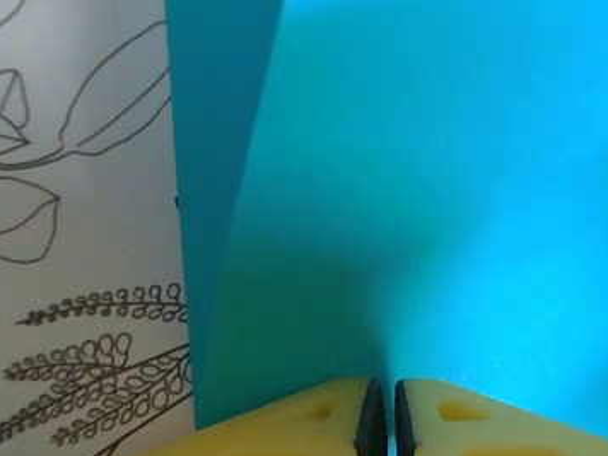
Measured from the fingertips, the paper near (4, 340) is 5.0 cm away.
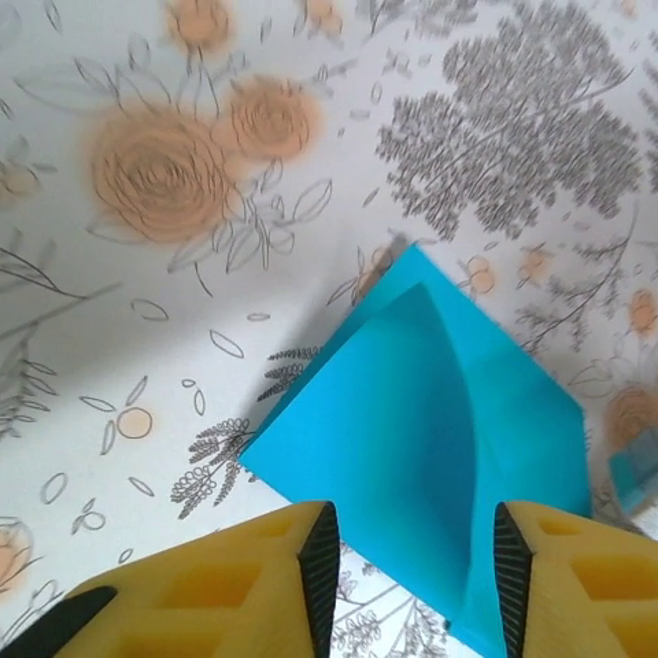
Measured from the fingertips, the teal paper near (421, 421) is 9.1 cm away.
